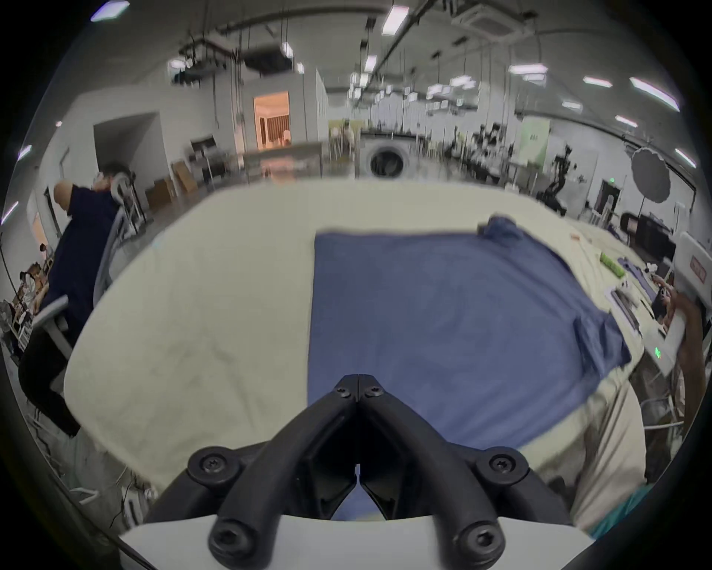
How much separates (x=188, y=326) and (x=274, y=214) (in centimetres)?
42.5

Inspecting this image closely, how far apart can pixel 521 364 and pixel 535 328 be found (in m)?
0.09

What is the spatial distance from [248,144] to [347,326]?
290.43 inches

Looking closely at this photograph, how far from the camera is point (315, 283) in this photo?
13.37 inches

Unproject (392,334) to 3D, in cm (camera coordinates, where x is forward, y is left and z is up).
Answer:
(27.1, -4.7, -6.5)

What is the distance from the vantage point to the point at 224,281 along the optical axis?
0.34m

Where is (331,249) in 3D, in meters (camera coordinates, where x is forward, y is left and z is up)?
(0.416, 0.050, 0.072)

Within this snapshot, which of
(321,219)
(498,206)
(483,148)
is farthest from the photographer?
(483,148)

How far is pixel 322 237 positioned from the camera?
1.496ft

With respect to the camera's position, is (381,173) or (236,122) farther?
(236,122)

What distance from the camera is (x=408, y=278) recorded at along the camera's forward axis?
353 mm

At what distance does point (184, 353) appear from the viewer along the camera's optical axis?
0.709 ft

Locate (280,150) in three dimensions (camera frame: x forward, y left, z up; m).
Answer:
(1.504, 0.662, 1.167)

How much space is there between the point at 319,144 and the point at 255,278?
1773mm

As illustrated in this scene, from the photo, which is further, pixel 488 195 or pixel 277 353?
pixel 488 195

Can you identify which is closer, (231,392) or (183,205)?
(231,392)

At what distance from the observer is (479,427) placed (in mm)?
177

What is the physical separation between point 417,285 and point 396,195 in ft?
1.66

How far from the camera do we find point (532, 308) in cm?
30.3

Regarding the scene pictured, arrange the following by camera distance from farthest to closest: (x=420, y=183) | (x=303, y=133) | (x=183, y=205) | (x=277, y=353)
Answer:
1. (x=303, y=133)
2. (x=183, y=205)
3. (x=420, y=183)
4. (x=277, y=353)

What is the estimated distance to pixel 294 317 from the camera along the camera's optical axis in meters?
0.28

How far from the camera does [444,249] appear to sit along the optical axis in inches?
16.86

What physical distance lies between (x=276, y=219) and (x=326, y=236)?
0.630 feet
